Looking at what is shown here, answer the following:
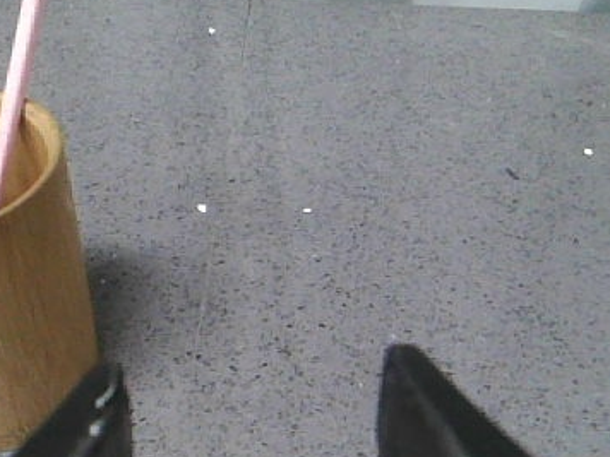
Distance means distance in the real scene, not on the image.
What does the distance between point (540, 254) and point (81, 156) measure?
0.857 ft

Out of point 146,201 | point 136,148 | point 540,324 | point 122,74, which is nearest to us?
point 540,324

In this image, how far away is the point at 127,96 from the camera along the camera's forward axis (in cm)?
53.1

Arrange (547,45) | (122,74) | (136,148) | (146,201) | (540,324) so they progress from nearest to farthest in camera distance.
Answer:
(540,324)
(146,201)
(136,148)
(122,74)
(547,45)

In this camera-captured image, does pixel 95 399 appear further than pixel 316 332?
No

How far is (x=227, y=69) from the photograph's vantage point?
0.56 metres

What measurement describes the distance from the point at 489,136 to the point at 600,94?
90 mm

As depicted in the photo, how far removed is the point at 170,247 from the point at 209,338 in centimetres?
6.3

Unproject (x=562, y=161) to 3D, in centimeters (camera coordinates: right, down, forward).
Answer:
(15.1, -4.0, 50.8)

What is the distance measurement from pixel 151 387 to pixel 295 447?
0.227 feet

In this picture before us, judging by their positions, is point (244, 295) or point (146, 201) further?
point (146, 201)

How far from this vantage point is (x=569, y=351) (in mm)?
408

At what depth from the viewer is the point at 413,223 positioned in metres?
0.46

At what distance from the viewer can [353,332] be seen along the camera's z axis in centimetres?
40.7

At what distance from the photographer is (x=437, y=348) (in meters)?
0.40

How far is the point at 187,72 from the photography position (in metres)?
0.55

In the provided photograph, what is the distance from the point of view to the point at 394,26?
606mm

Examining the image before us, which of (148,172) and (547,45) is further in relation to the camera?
(547,45)

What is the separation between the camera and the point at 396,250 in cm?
44.8

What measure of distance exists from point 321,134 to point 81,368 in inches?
8.93

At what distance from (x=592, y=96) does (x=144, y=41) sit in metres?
0.30

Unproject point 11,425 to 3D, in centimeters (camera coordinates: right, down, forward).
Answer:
(-11.8, 7.9, 33.6)

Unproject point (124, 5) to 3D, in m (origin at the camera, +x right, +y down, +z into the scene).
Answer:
(-0.133, -0.164, 0.607)
